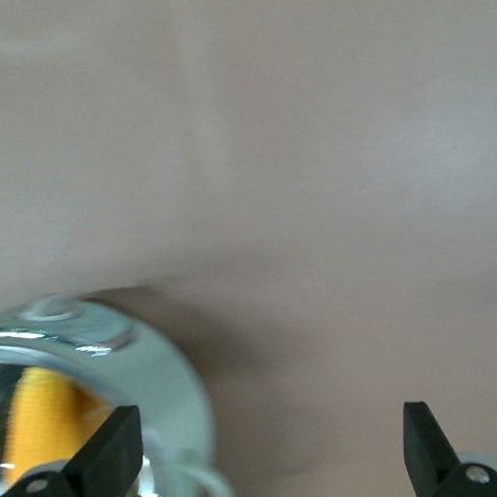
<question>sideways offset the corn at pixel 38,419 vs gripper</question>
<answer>Left: 7.6 inches</answer>
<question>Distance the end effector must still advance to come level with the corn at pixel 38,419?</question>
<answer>6.7 inches</answer>
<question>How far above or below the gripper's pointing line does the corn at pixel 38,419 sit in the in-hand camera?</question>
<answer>Down: 3.7 inches</answer>
